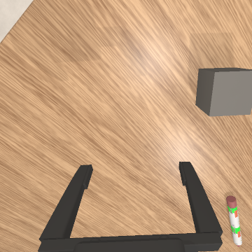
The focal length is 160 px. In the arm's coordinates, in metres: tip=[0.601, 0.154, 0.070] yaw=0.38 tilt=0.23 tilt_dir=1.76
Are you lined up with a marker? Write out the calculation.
Marker: pixel (234, 220)
Where the gripper would land: (136, 126)
Error right in the image ≈ 0.156 m
Error up in the image ≈ -0.174 m
Image right, in the arm's axes = (cos(yaw), sin(yaw)) = (cos(0.38), sin(0.38)) = (0.929, 0.371)
Image up, in the arm's axes = (-sin(yaw), cos(yaw)) = (-0.371, 0.929)
Move = error right · image right + error up · image up = 0.156 · (0.929, 0.371) + (-0.174) · (-0.371, 0.929) = (0.209, -0.104) m
Goal = tip + move = (0.601, 0.154) + (0.209, -0.104) = (0.810, 0.050) m
Distance to move = √(0.209² + (-0.104)²) = 0.233 m
Lined up (within 0.02 m)? 0.233 ≥ 0.02, so no
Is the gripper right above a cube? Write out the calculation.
Cube: pixel (226, 91)
Where the gripper would land: (136, 126)
Error right in the image ≈ 0.089 m
Error up in the image ≈ 0.051 m
Image right, in the arm's axes = (cos(yaw), sin(yaw)) = (cos(0.38), sin(0.38)) = (0.929, 0.371)
Image up, in the arm's axes = (-sin(yaw), cos(yaw)) = (-0.371, 0.929)
Move = error right · image right + error up · image up = 0.089 · (0.929, 0.371) + 0.051 · (-0.371, 0.929) = (0.064, 0.080) m
Goal = tip + move = (0.601, 0.154) + (0.064, 0.080) = (0.665, 0.234) m
Distance to move = √(0.064² + 0.080²) = 0.102 m
Lined up (within 0.02 m)? 0.102 ≥ 0.02, so no
